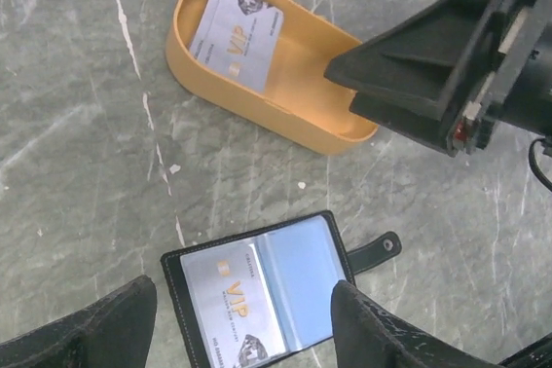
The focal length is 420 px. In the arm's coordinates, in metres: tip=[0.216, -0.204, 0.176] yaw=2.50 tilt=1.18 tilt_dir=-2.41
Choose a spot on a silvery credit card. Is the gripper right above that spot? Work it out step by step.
Silvery credit card: at (236, 315)
Where the gripper would land: (145, 312)
Error right in the picture ≈ 0.064 m
Error up in the picture ≈ -0.001 m
Picture right, in the arm's axes = (cos(yaw), sin(yaw)) = (cos(2.50), sin(2.50)) = (-0.801, 0.598)
Picture up, in the arm's axes = (-sin(yaw), cos(yaw)) = (-0.598, -0.801)
Move = error right × picture right + error up × picture up = 0.064 × (-0.801, 0.598) + (-0.001) × (-0.598, -0.801) = (-0.051, 0.039) m
Goal = tip + move = (0.216, -0.204) + (-0.051, 0.039) = (0.165, -0.165) m
Distance to move = √((-0.051)² + 0.039²) = 0.064 m
Lined up (within 0.02 m)? 0.064 ≥ 0.02, so no
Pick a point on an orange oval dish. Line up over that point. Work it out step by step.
Orange oval dish: at (313, 94)
Where the gripper would land: (145, 312)
Error right in the picture ≈ 0.135 m
Error up in the picture ≈ 0.204 m
Picture right, in the arm's axes = (cos(yaw), sin(yaw)) = (cos(2.50), sin(2.50)) = (-0.801, 0.598)
Picture up, in the arm's axes = (-sin(yaw), cos(yaw)) = (-0.598, -0.801)
Move = error right × picture right + error up × picture up = 0.135 × (-0.801, 0.598) + 0.204 × (-0.598, -0.801) = (-0.230, -0.083) m
Goal = tip + move = (0.216, -0.204) + (-0.230, -0.083) = (-0.014, -0.287) m
Distance to move = √((-0.230)² + (-0.083)²) = 0.245 m
Lined up already (within 0.02 m)? 0.245 ≥ 0.02, so no
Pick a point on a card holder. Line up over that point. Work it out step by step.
Card holder: at (253, 279)
Where the gripper would land: (145, 312)
Error right in the picture ≈ 0.077 m
Error up in the picture ≈ 0.027 m
Picture right, in the arm's axes = (cos(yaw), sin(yaw)) = (cos(2.50), sin(2.50)) = (-0.801, 0.598)
Picture up, in the arm's axes = (-sin(yaw), cos(yaw)) = (-0.598, -0.801)
Move = error right × picture right + error up × picture up = 0.077 × (-0.801, 0.598) + 0.027 × (-0.598, -0.801) = (-0.078, 0.024) m
Goal = tip + move = (0.216, -0.204) + (-0.078, 0.024) = (0.138, -0.180) m
Distance to move = √((-0.078)² + 0.024²) = 0.082 m
Lined up already (within 0.02 m)? 0.082 ≥ 0.02, so no
